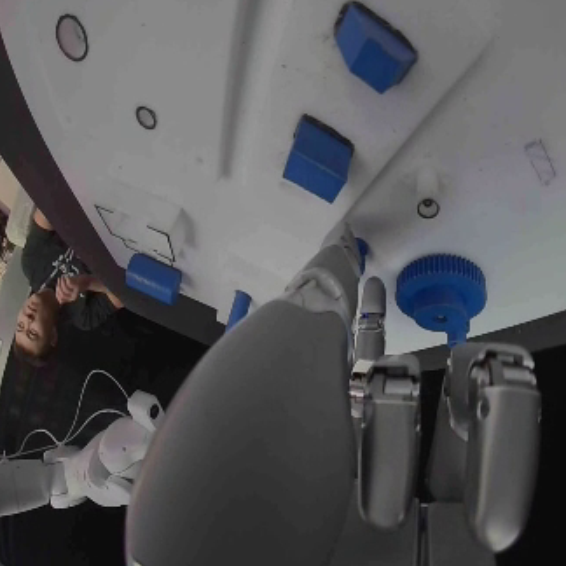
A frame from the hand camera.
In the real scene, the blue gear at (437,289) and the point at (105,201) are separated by 22.2 cm, point to point.
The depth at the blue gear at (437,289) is 11.8 cm.
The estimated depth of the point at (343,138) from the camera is 8.3 cm.
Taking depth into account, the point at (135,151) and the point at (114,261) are 26.9 cm apart.
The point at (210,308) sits 37.5 cm from the camera.
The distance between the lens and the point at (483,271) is 11.3 cm.
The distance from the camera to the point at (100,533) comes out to 68.7 cm.
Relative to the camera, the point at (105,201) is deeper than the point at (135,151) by 2.6 cm.
